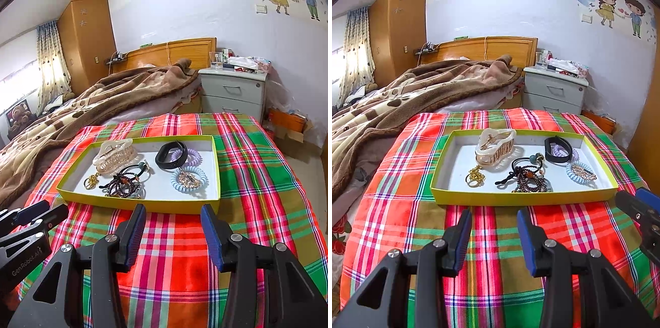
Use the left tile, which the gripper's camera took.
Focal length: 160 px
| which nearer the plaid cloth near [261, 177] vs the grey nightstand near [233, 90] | plaid cloth |
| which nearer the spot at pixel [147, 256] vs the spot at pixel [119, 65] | spot at pixel [147, 256] |
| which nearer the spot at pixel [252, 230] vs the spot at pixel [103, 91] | spot at pixel [252, 230] |
